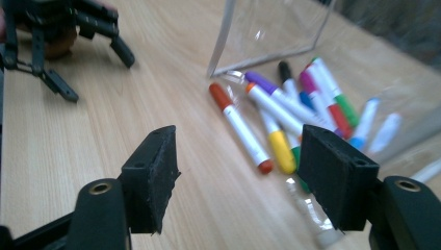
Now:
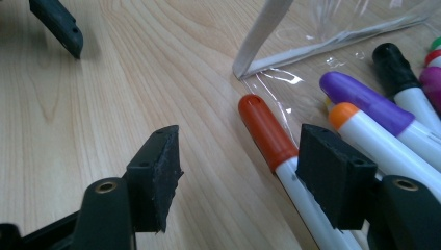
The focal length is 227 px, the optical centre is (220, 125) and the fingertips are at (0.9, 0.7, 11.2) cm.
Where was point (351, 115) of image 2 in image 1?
[253, 86]
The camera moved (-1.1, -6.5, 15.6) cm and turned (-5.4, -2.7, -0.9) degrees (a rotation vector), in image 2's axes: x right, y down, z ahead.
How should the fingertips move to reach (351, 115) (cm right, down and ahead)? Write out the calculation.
In image 1: (253, 86)
Lens distortion: small
Without the rotation = (253, 86) rotated by (5.4, 2.7, 0.9) degrees = (266, 64)
Shift in x = 266 - 351 = -85 px
Pixels from centre = 266 - 220 = 46 px
Depth = (focal length * move right - pixels from centre * move ahead) / shift = (227 * (-1.1) - 46 * 15.6) / (-85) = (-249.7 - 717.6) / (-85) = -967.3 / (-85) = 11.4 cm
Right of the camera = (x - centre x) * depth / focal length = (351 - 220) * 11.4 / 227 = 6.6 cm
Down from the camera = (y - centre y) * depth / focal length = (115 - 125) * 11.4 / 227 = -0.5 cm
Offset = (right, down, depth) - fingertips = (6.6, -0.5, 11.4) - (0.9, 0.7, 11.2) = (5.7, -1.2, 0.2) cm
Would closing now pinch that exact spot? no
